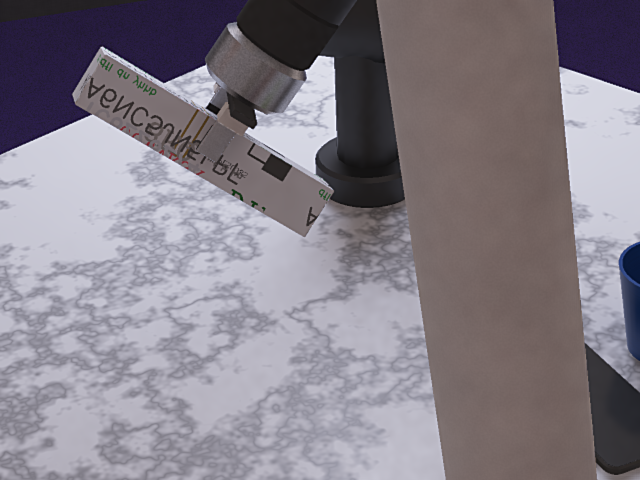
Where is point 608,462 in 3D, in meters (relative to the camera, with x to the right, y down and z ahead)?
(0.221, 0.171, 1.093)

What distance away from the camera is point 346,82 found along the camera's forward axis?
55.18 inches

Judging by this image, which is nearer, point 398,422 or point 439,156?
point 439,156

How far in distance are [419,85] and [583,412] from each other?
0.170 metres

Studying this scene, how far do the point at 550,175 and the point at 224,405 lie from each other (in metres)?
0.658

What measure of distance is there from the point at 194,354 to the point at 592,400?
1.128ft

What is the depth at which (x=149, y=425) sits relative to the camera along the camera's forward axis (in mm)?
1163

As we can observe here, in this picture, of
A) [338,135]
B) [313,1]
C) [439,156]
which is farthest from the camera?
[338,135]

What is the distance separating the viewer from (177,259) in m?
1.376

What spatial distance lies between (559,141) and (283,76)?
18.04 inches

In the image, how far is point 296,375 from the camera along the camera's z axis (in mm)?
1213

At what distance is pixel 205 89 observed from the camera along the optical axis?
1.694 meters

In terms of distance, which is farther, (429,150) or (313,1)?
(313,1)

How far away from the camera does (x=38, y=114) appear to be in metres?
3.759

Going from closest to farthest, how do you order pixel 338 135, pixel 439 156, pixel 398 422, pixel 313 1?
pixel 439 156
pixel 313 1
pixel 398 422
pixel 338 135

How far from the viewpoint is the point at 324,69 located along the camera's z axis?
173.0cm

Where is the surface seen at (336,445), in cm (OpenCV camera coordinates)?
(1.3, 16.4, 113.4)

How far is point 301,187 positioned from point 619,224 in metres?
0.463

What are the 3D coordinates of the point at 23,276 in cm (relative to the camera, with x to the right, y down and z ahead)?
(-28.3, 3.5, 136.0)

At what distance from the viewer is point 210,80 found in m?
1.715

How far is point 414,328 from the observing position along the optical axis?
1266 mm

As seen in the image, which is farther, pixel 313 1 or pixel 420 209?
pixel 313 1

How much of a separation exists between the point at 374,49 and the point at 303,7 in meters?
0.380
